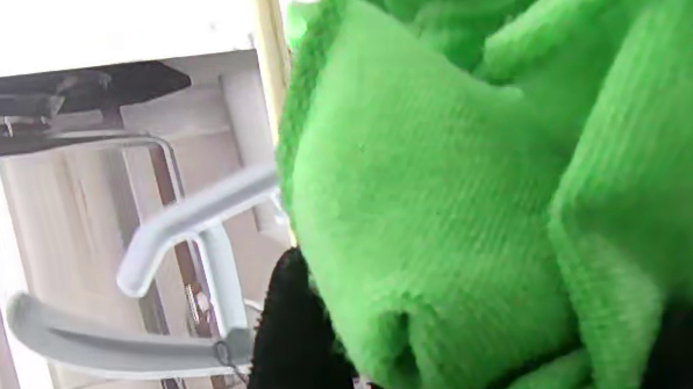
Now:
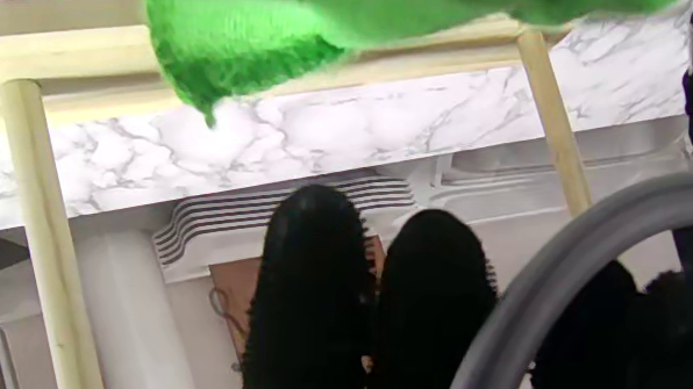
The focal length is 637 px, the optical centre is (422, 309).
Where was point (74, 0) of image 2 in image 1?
out of view
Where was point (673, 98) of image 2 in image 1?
out of view
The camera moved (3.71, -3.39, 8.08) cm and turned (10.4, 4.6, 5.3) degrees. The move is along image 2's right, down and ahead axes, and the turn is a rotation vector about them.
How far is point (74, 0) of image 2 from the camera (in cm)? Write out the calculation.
In image 1: out of view, so can't triangulate
Depth by eye: about 23.3 cm
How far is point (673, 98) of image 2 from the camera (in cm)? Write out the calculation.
In image 1: out of view, so can't triangulate
Depth by eye: about 70.2 cm
